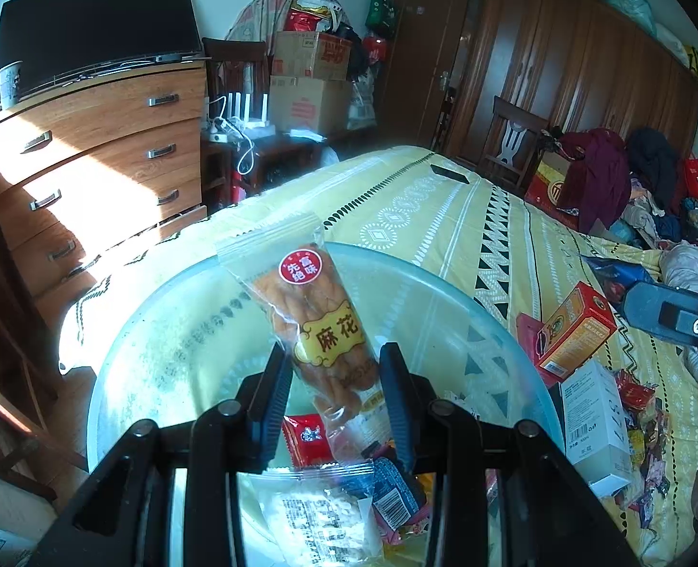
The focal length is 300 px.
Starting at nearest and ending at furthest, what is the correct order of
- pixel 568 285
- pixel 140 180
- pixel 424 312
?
1. pixel 424 312
2. pixel 568 285
3. pixel 140 180

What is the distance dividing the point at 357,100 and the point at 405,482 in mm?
1976

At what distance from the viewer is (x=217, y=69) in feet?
3.339

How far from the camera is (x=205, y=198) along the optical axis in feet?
3.949

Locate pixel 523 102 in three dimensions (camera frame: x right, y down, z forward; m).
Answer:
(1.201, -1.208, 1.452)

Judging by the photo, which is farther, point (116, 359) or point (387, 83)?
point (387, 83)

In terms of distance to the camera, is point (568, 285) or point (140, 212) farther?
point (140, 212)

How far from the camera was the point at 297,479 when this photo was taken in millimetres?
160

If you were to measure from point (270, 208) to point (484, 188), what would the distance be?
2.804 ft

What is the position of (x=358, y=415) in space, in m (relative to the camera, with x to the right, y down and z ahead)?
(0.005, 0.054, 0.112)

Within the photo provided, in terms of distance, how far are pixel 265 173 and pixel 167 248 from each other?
3.118 feet

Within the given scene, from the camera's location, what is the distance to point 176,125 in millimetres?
741

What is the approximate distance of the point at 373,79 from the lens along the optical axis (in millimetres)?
2014

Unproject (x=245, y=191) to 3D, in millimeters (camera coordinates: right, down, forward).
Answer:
(-471, -422, 1248)

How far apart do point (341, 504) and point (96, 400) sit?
0.158 metres

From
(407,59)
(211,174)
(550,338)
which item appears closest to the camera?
(550,338)

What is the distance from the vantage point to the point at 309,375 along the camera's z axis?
10.4cm

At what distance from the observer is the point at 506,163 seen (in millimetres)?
1673

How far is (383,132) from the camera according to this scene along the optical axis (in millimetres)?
2397

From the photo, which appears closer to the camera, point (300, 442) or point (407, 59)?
point (300, 442)

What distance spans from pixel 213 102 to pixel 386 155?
829 millimetres

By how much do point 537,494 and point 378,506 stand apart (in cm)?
15.5

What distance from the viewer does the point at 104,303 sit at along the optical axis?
279 mm
